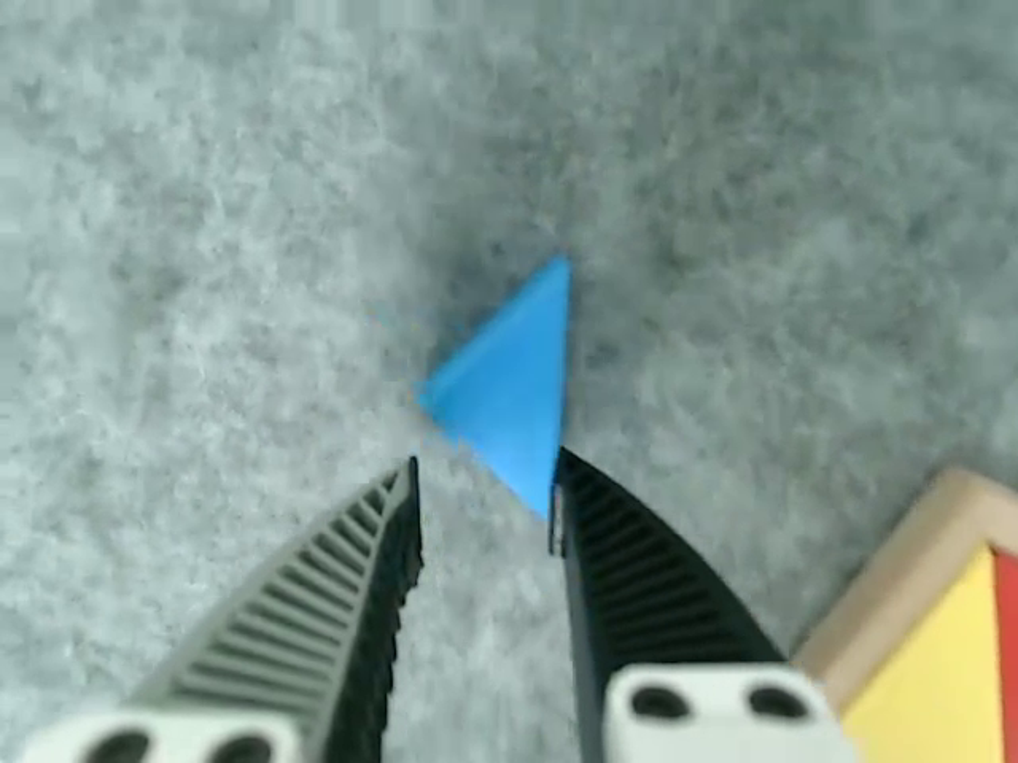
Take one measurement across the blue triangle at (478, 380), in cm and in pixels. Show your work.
Physical size ≈ 2.4 cm
Edges: (431, 377), (563, 387)
Size in the image = √((563 - 431)² + (387 - 377)²) = 132 px
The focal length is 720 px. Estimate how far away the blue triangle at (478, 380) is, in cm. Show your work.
Depth = focal length × physical size / size in the image = 720 × 2.4 / 132 = 13.1 cm
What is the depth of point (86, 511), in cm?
14.1
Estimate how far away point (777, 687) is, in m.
0.075
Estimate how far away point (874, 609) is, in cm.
14.1
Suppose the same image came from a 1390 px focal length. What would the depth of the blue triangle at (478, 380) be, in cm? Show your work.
Depth = focal length × physical size / size in the image = 1390 × 2.4 / 132 = 25.3 cm
